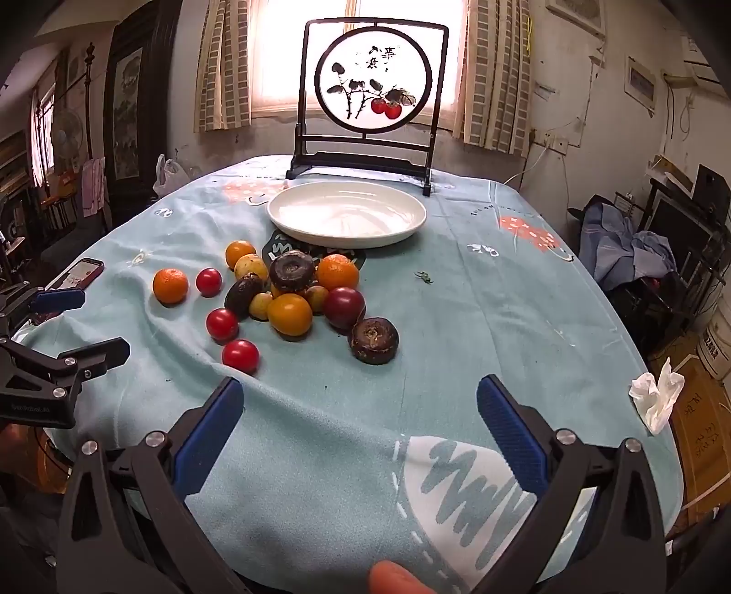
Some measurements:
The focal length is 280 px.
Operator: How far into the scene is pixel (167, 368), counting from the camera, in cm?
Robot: The depth is 19.7 cm.
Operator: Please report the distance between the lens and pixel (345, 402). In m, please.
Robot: Around 0.198 m.
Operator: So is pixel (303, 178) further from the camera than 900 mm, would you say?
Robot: Nope
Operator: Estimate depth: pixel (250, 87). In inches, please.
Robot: Close to 39.9 in.
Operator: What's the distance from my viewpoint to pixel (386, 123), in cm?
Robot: Depth: 59.1 cm.
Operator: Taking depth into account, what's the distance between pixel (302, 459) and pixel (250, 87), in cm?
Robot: approx 151.5 cm
